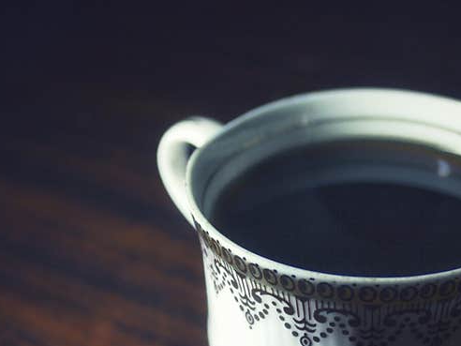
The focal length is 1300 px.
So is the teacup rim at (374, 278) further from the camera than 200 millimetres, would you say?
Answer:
Yes.
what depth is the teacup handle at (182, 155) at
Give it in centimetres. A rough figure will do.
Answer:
Roughly 33 centimetres.
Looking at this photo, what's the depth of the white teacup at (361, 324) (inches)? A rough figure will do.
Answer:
Roughly 11 inches.
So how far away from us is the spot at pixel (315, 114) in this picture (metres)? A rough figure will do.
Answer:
Roughly 0.34 metres.
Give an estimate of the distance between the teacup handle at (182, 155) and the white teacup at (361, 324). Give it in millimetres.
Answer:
Roughly 78 millimetres.
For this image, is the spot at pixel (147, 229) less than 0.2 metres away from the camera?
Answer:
No.
